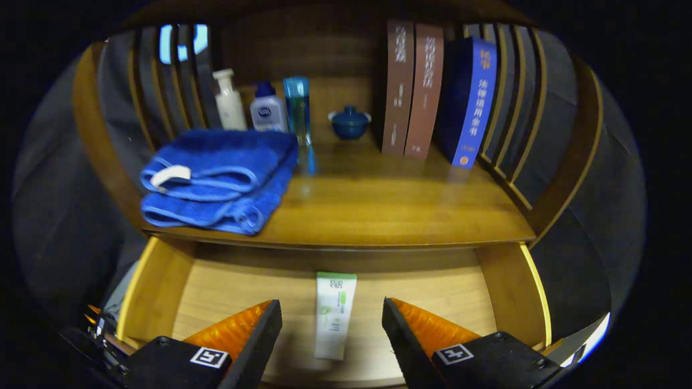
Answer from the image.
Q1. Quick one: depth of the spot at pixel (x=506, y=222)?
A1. 8.6 in

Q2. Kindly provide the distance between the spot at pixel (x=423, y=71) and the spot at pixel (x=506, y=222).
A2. 10.3 in

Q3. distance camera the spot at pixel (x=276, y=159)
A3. 9.7 in

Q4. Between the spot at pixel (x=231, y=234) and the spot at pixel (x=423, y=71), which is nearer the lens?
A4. The spot at pixel (x=231, y=234)

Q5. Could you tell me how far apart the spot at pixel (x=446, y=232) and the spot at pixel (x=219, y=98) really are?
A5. 16.7 in

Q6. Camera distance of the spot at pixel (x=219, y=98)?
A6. 12.4 in

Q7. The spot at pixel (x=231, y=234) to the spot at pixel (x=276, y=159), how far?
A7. 4.4 in

